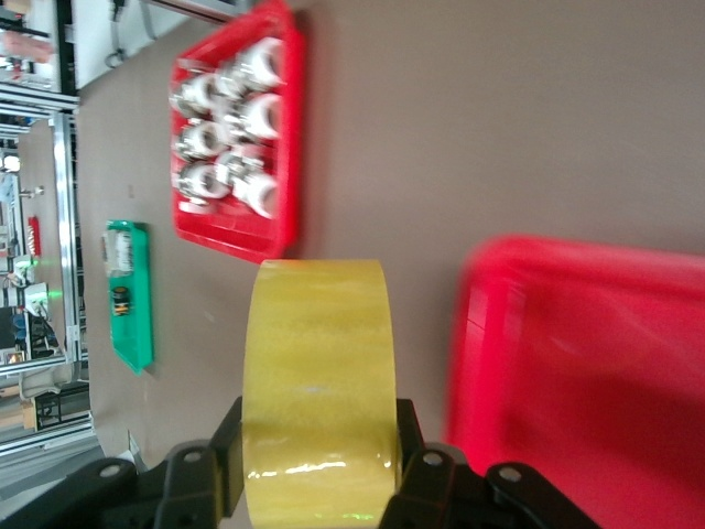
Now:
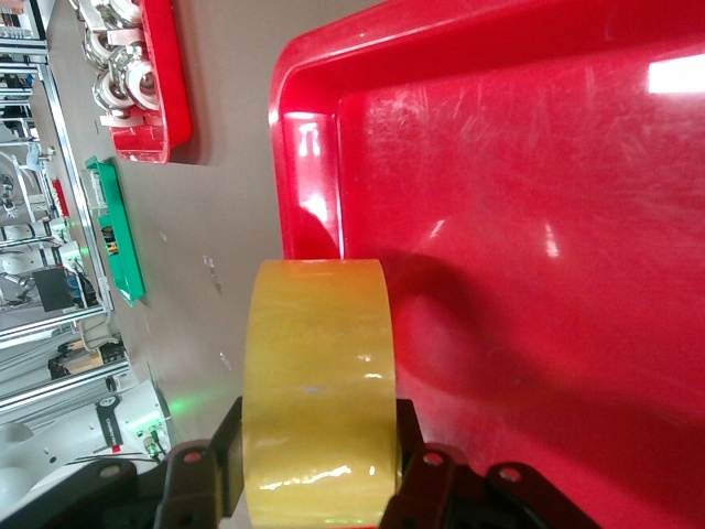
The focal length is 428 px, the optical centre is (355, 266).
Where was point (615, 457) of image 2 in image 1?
out of view
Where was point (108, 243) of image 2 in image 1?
[117, 303]
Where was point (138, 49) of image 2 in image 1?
[258, 162]
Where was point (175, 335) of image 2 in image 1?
[194, 414]
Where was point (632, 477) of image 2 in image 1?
out of view
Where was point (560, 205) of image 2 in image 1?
out of view
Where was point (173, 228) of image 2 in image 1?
[229, 313]
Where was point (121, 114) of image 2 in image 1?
[203, 202]
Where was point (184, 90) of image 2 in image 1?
[296, 203]
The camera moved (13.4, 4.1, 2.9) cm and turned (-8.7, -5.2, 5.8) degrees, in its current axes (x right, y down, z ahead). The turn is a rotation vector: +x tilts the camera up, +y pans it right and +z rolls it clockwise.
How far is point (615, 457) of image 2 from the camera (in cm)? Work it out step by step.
Same point in image 1: out of view, so can't triangulate
Depth ≈ 14.9 cm
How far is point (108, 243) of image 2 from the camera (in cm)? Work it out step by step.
Same point in image 1: (117, 303)
Lens distortion: small
With the camera's turn undone = (117, 303) rotated by (8.7, 5.2, -5.8) degrees = (168, 259)
Disparity in x = 168 − 108 = 60 px
Pixels from centre = 168 − 355 = -187 px
Depth = (focal length × move right − pixels from centre × move ahead) / disparity = (428 × 13.4 − (-187) × 2.9) / 60 = (5735.2 − (-542.3)) / 60 = 6277.5 / 60 = 104.6 cm
